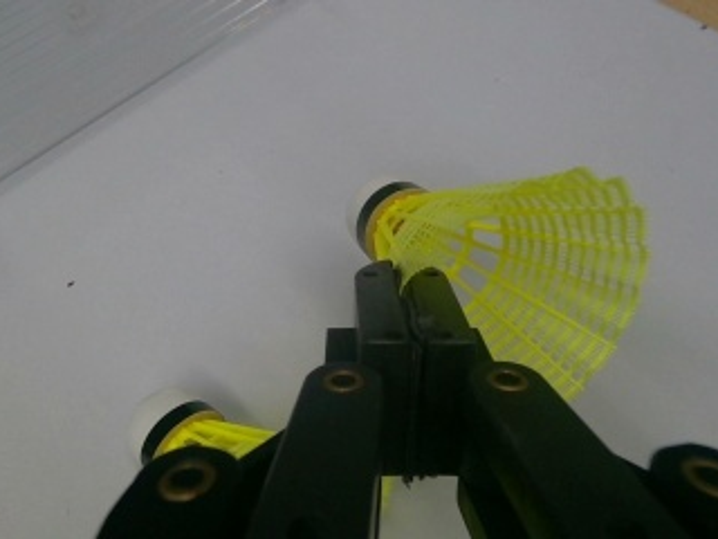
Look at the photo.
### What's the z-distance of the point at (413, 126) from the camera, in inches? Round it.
9 in.

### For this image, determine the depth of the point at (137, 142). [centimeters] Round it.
23 cm.

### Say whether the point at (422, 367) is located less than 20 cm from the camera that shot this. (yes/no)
Yes.

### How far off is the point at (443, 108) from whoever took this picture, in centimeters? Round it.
23 cm.

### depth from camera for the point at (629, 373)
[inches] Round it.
7 in.

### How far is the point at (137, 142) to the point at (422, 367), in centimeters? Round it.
20 cm.

